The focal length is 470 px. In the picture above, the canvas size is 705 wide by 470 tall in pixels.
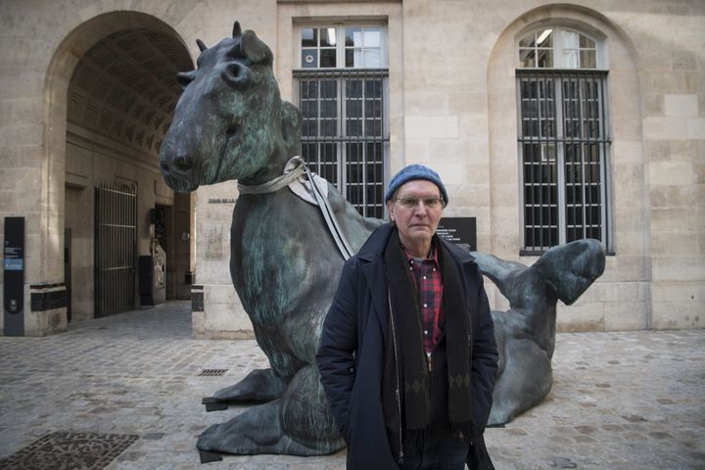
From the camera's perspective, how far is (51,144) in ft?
29.5

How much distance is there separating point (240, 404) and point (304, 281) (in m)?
1.98

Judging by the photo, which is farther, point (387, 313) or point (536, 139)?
point (536, 139)

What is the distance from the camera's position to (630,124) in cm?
895

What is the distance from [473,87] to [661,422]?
249 inches

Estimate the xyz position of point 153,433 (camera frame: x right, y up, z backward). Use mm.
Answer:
(-1607, -1599, -3783)

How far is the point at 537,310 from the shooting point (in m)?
4.29

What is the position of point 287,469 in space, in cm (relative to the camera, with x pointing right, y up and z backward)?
(-42, -151, -302)

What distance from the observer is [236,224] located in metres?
3.06

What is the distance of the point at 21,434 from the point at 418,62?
7.85 m

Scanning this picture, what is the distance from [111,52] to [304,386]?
419 inches

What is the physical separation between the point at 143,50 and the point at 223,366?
8384 mm

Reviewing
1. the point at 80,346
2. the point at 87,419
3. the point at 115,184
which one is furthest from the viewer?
the point at 115,184

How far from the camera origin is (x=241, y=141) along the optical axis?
262 centimetres

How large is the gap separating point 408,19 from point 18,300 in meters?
8.95

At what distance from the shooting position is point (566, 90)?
9188 mm

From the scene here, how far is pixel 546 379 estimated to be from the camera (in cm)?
434

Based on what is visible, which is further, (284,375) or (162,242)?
(162,242)

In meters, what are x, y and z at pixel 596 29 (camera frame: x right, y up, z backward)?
(4.68, 3.93, -8.98)

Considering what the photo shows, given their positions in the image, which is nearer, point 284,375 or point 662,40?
point 284,375

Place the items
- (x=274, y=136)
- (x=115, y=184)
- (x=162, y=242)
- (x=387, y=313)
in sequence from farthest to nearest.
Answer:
(x=162, y=242)
(x=115, y=184)
(x=274, y=136)
(x=387, y=313)

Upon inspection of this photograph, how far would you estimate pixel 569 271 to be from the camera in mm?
4012

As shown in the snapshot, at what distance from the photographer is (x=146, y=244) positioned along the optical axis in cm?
1348
